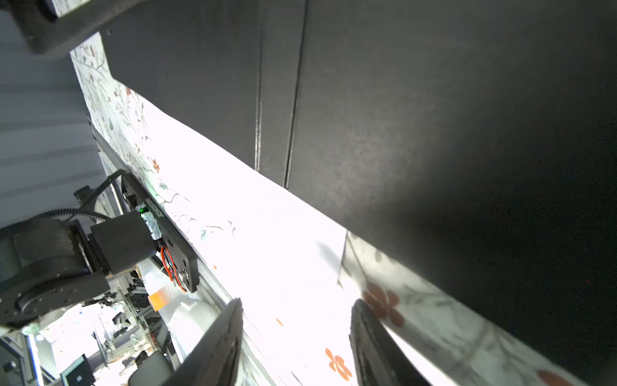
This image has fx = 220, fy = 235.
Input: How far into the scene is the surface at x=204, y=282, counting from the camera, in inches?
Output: 10.0 inches
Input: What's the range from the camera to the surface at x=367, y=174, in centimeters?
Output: 7.3 centimeters
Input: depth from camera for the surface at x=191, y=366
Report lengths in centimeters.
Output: 6.1 centimeters
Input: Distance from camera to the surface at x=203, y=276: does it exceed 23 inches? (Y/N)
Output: N
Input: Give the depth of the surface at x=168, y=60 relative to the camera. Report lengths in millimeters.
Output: 130 millimeters
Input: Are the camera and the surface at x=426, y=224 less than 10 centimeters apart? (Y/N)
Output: Y
